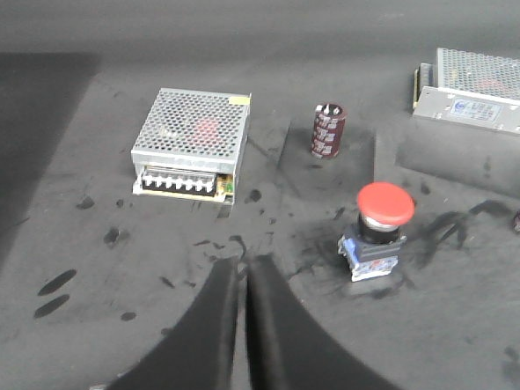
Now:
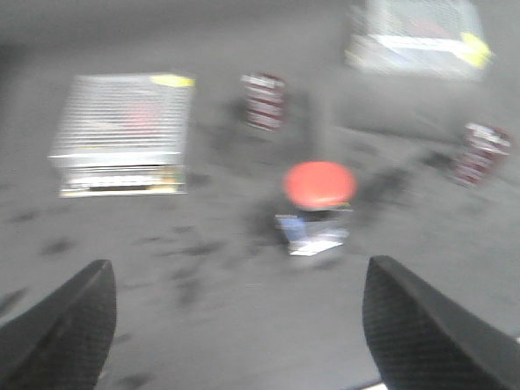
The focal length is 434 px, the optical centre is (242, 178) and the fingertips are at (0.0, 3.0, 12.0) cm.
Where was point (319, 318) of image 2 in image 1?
[366, 345]
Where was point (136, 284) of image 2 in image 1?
[181, 283]
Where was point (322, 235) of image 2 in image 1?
[376, 261]
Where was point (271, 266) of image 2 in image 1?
[318, 285]
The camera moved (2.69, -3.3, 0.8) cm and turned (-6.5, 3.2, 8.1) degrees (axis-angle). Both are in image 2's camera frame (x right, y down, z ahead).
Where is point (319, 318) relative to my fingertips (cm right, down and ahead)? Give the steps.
Match in image 1: (366, 345)
Lens distortion: small
Corrected for the turn = (366, 345) rotated by (6.5, -3.2, -8.1) degrees = (354, 272)
Shift in y = 272 − 318 = -46 px
Pixels from centre = 272 − 178 = 94 px
Depth = (focal length × move down − pixels from centre × move ahead) ÷ shift = (434 × (-3.3) − 94 × 0.8) ÷ (-46) = (-1432.2 − 75.2) ÷ (-46) = -1507.4 ÷ (-46) = 32.8 cm
Right of the camera = (x − centre x) × depth ÷ focal length = (319 − 242) × 32.8 ÷ 434 = 5.8 cm
Down from the camera = (y − centre y) × depth ÷ focal length = (318 − 178) × 32.8 ÷ 434 = 10.6 cm
From the fingertips = (right, down, depth) − fingertips = (5.8, 10.6, 32.8) − (0.0, 3.0, 12.0) = (5.8, 7.6, 20.8) cm
Would closing now pinch that exact spot? no
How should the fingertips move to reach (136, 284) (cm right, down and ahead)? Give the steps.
Match in image 1: (181, 283)
Lens distortion: small
Corrected for the turn = (181, 283) rotated by (6.5, -3.2, -8.1) degrees = (170, 242)
Shift in y = 242 − 284 = -42 px
Pixels from centre = 242 − 178 = 64 px
Depth = (focal length × move down − pixels from centre × move ahead) ÷ shift = (434 × (-3.3) − 64 × 0.8) ÷ (-42) = (-1432.2 − 51.2) ÷ (-42) = -1483.4 ÷ (-42) = 35.3 cm
Right of the camera = (x − centre x) × depth ÷ focal length = (136 − 242) × 35.3 ÷ 434 = -8.6 cm
Down from the camera = (y − centre y) × depth ÷ focal length = (284 − 178) × 35.3 ÷ 434 = 8.6 cm
From the fingertips = (right, down, depth) − fingertips = (-8.6, 8.6, 35.3) − (0.0, 3.0, 12.0) = (-8.6, 5.6, 23.3) cm
Would closing now pinch that exact spot? no
